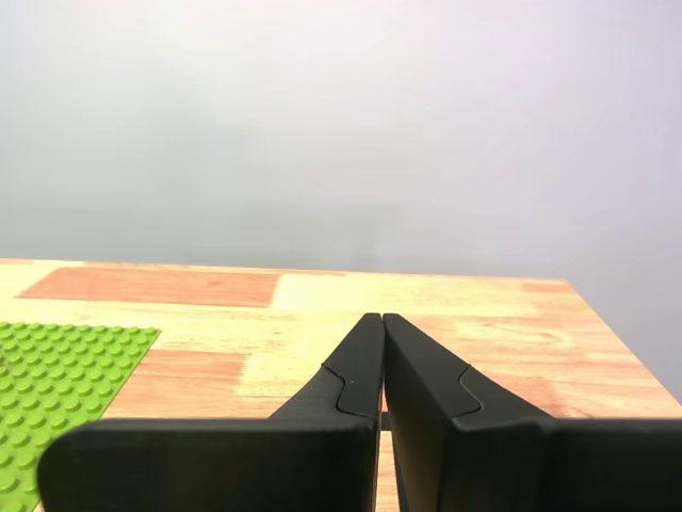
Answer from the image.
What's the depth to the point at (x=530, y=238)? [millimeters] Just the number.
1030

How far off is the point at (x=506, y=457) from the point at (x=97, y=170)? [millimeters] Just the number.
1168

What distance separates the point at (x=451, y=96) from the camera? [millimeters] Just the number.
902

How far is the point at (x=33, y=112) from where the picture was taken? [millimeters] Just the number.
953

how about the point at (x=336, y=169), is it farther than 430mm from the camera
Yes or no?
yes

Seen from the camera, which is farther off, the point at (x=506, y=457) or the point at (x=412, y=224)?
point at (x=412, y=224)

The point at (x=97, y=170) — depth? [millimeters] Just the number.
1007

